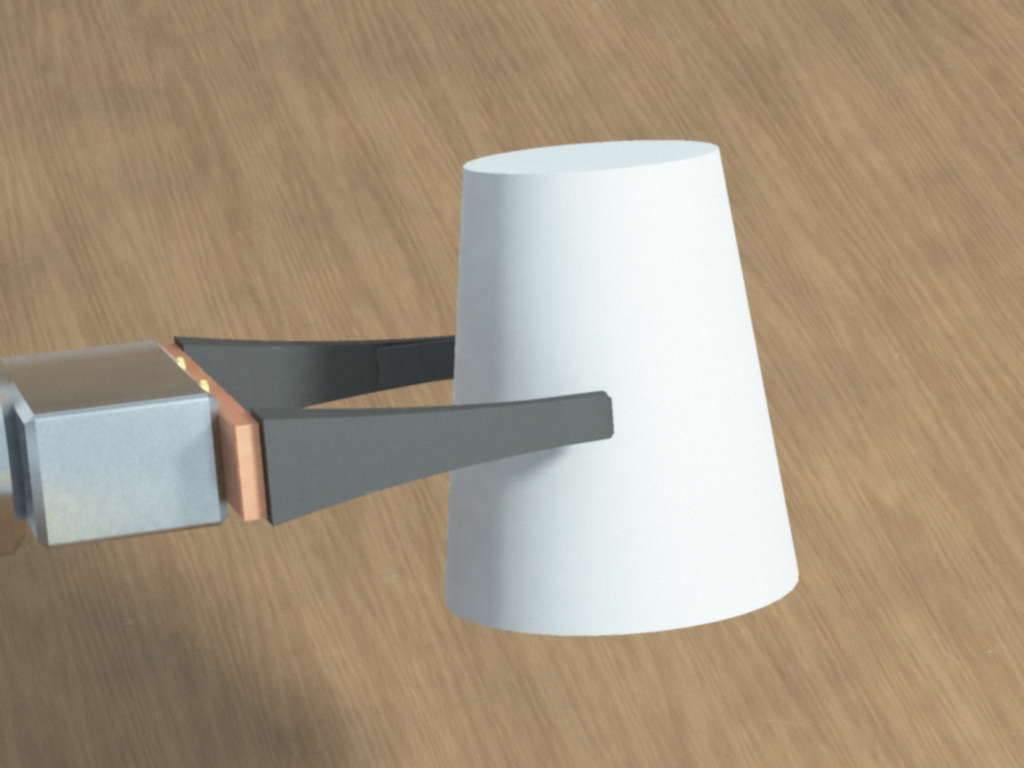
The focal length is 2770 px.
In this image, the depth of the cup at (675, 371) is roughly 64.3 centimeters.
Between the spot at pixel (587, 396) and the spot at pixel (532, 57), the lens is nearest to the spot at pixel (587, 396).
The cup at (675, 371) lies at a distance from the spot at pixel (590, 661) of about 25.3 centimeters.
In the depth comparison of the spot at pixel (529, 631) and the spot at pixel (590, 661), the closer one is the spot at pixel (529, 631).
The estimated depth of the spot at pixel (148, 336) from the camera is 99.5 centimeters.
In this image, the depth of the spot at pixel (574, 619) is roughly 64.5 centimeters.
